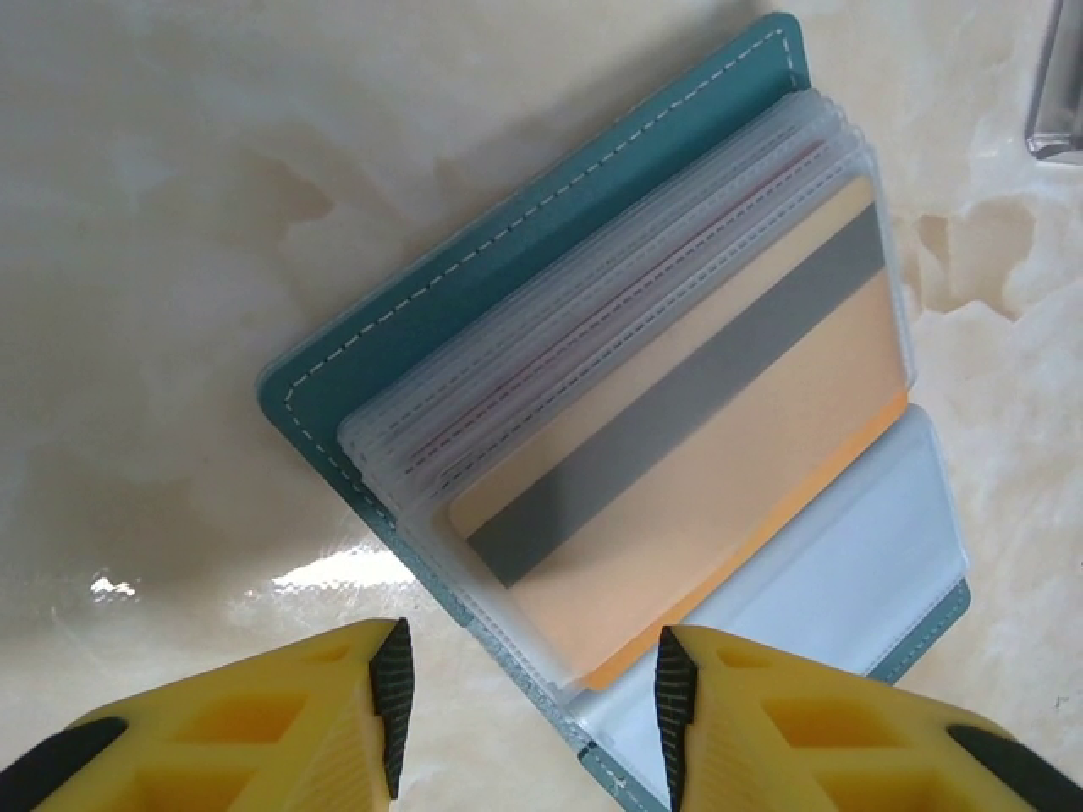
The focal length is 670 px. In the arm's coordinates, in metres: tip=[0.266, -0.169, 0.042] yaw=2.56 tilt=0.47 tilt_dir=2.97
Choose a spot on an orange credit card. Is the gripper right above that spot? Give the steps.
Orange credit card: at (711, 491)
Where the gripper would land: (506, 615)
Gap right in the picture ≈ 0.037 m
Gap up in the picture ≈ 0.015 m
Picture right, in the arm's axes = (cos(yaw), sin(yaw)) = (cos(2.56), sin(2.56)) = (-0.836, 0.549)
Picture up, in the arm's axes = (-sin(yaw), cos(yaw)) = (-0.549, -0.836)
Move = gap right * picture right + gap up * picture up = 0.037 * (-0.836, 0.549) + 0.015 * (-0.549, -0.836) = (-0.039, 0.008) m
Target = tip + move = (0.266, -0.169) + (-0.039, 0.008) = (0.227, -0.161) m
Distance to move = sqrt((-0.039)^2 + 0.008^2) = 0.040 m
Lined up (within 0.02 m)? 0.040 >= 0.02, so no
